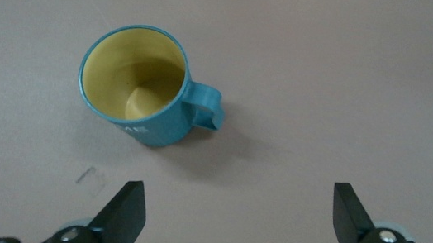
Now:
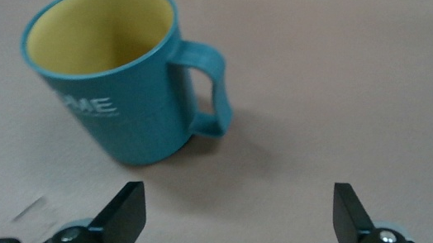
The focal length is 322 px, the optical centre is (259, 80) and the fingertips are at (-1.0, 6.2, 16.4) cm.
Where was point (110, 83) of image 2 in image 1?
[146, 122]
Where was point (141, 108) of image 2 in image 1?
[163, 127]
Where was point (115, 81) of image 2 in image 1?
[149, 121]
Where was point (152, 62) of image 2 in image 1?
[173, 107]
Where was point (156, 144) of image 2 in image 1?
[170, 138]
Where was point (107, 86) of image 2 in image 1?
[143, 123]
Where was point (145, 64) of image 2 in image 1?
[168, 110]
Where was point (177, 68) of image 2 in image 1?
[188, 103]
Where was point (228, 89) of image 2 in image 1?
[221, 86]
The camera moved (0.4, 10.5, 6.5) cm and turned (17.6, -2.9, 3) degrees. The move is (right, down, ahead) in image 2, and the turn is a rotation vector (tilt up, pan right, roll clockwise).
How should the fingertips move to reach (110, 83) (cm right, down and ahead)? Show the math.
In image 1: (146, 122)
Lens distortion: small
With the camera's turn undone = (146, 122) rotated by (-17.6, 2.9, -3) degrees = (159, 235)
Parallax in y = 235 - 83 = 152 px
Pixels from centre = 235 - 80 = 155 px
Depth = (focal length * move down - pixels from centre * move ahead) / parallax = (322 * 10.5 - 155 * 6.5) / 152 = (3381 - 1007.5) / 152 = 2373.5 / 152 = 15.6 cm
Right of the camera = (x - centre x) * depth / focal length = (110 - 259) * 15.6 / 322 = -7.2 cm
Down from the camera = (y - centre y) * depth / focal length = (83 - 80) * 15.6 / 322 = 0.1 cm
Offset = (right, down, depth) - fingertips = (-7.2, 0.1, 15.6) - (-1.0, 6.2, 16.4) = (-6.2, -6.1, -0.8) cm
Would the fingertips close on that exact spot? no
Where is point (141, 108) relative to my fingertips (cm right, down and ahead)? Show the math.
In image 1: (163, 127)
Lens distortion: small
With the camera's turn undone = (163, 127) rotated by (-17.6, 2.9, -3) degrees = (177, 240)
Parallax in y = 240 - 108 = 132 px
Pixels from centre = 240 - 80 = 160 px
Depth = (focal length * move down - pixels from centre * move ahead) / parallax = (322 * 10.5 - 160 * 6.5) / 132 = (3381 - 1040) / 132 = 2341 / 132 = 17.7 cm
Right of the camera = (x - centre x) * depth / focal length = (141 - 259) * 17.7 / 322 = -6.5 cm
Down from the camera = (y - centre y) * depth / focal length = (108 - 80) * 17.7 / 322 = 1.5 cm
Offset = (right, down, depth) - fingertips = (-6.5, 1.5, 17.7) - (-1.0, 6.2, 16.4) = (-5.5, -4.7, 1.3) cm
Would the fingertips close on that exact spot? no
